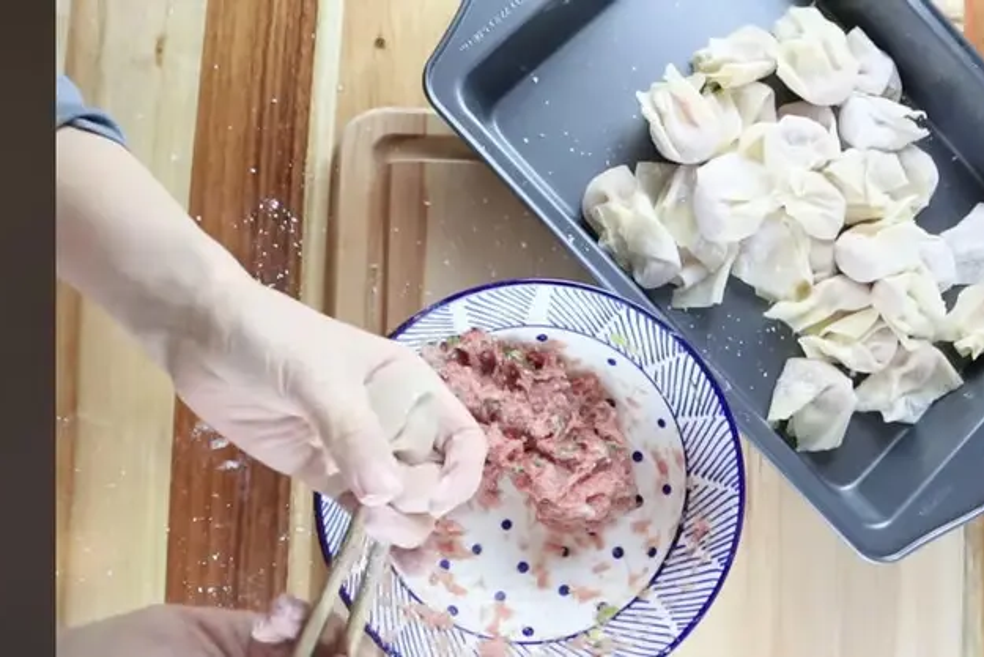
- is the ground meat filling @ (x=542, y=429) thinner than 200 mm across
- yes
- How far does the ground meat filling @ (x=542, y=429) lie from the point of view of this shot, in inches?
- around 31.0 in
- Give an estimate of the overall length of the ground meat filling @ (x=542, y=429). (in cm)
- around 14.6 cm
